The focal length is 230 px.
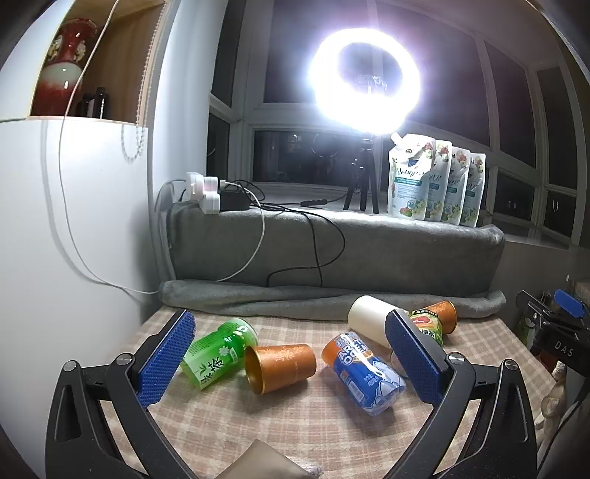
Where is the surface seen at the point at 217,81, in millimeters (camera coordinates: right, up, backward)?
(-345, 771, -826)

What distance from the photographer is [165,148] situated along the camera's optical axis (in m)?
0.450

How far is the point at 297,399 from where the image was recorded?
0.823 ft

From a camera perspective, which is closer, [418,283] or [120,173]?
[120,173]

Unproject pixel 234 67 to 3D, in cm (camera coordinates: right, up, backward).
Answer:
(-29.1, 91.8, -88.2)

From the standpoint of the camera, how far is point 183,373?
0.882 ft

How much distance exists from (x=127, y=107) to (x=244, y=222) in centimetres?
36.1

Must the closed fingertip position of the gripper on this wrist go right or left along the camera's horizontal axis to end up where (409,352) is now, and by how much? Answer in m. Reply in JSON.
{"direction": "right", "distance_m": 0.050}

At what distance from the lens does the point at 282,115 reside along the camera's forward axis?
1.007 meters

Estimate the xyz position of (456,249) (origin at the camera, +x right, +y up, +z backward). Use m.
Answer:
(0.366, -0.010, -0.405)

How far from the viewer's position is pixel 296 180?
1.175 metres

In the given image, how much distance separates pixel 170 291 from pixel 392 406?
443mm

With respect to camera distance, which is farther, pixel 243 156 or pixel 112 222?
pixel 243 156

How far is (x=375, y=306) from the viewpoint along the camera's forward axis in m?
0.363

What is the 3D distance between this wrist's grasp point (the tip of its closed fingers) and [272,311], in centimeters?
30.9

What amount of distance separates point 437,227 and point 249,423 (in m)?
0.485

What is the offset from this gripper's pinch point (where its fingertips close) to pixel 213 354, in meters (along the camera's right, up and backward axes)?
(-0.100, -0.106, -0.127)

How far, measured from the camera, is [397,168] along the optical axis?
50.4cm

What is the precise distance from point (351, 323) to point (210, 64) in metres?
0.855

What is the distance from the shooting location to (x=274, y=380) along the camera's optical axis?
23.6 centimetres

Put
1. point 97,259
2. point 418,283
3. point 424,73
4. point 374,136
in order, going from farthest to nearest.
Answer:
point 424,73, point 374,136, point 418,283, point 97,259

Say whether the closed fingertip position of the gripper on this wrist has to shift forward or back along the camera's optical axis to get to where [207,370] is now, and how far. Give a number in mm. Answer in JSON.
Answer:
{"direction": "forward", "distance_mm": 110}

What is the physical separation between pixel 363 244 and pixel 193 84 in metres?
0.631

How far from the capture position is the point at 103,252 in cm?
30.2

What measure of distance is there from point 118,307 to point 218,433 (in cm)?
31.0

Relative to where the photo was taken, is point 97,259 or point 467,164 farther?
point 467,164

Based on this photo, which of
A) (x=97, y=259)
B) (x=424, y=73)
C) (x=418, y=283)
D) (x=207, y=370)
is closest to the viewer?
(x=207, y=370)
